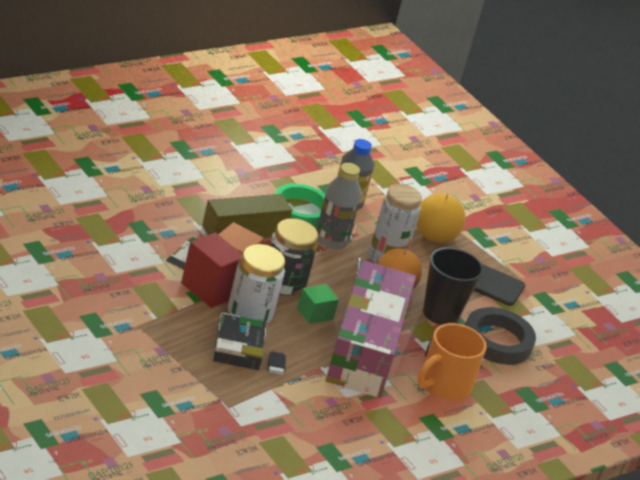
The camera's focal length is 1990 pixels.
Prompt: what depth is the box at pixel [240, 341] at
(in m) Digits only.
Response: 2.90

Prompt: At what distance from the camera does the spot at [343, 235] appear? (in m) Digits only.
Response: 3.18

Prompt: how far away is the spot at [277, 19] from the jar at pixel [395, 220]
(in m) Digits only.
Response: 0.70

